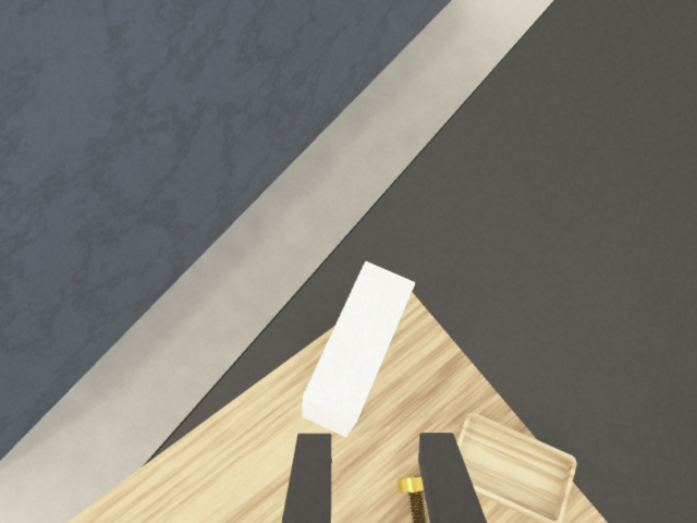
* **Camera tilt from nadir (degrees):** 22°
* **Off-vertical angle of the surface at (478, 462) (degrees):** 90°
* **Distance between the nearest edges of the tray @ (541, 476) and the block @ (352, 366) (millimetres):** 73mm
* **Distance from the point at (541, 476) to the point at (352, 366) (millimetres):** 176mm
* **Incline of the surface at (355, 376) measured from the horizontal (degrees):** 0°
